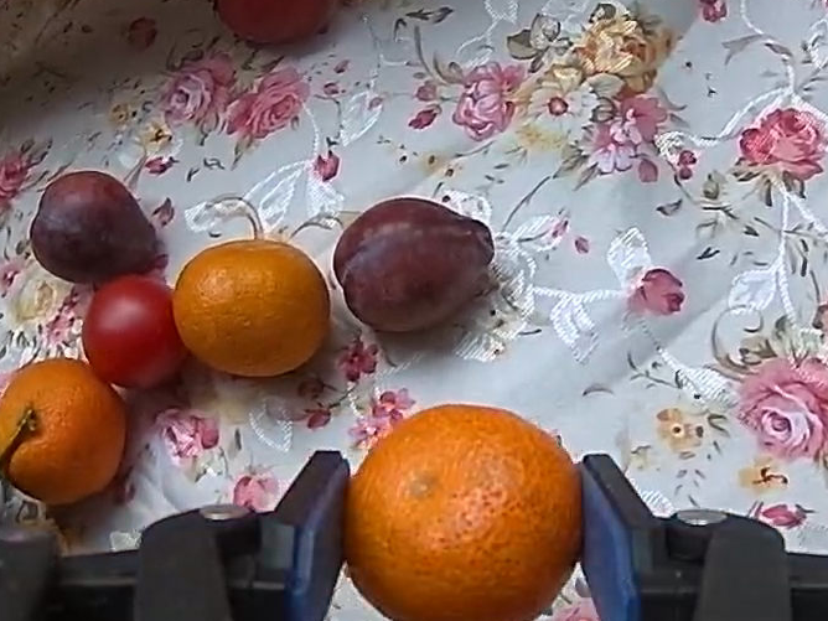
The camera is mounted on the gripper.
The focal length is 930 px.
### To make space for a caption beside the plum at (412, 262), away from the red cherry tomato at (129, 317), should the image be padded on the left or right edge?
[a] right
[b] left
[a] right

### Pushing the plum over toward the red cherry tomato at (129, 317): right or left, camera view?
[a] right
[b] left
[b] left

